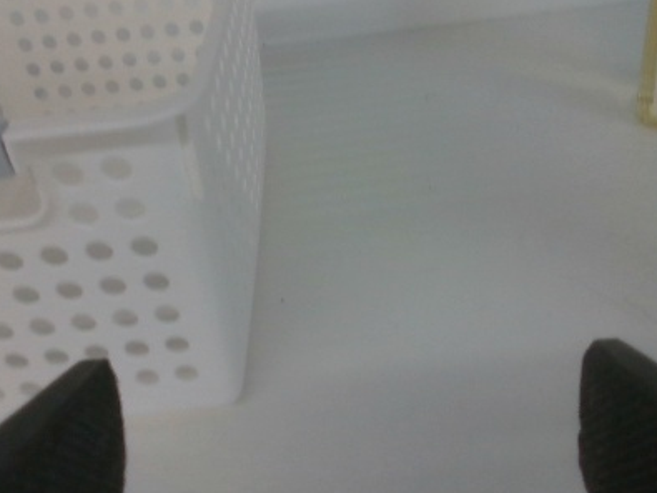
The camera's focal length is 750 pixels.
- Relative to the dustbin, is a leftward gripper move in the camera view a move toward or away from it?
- Toward.
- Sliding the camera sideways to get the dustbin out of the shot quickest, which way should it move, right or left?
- Right.
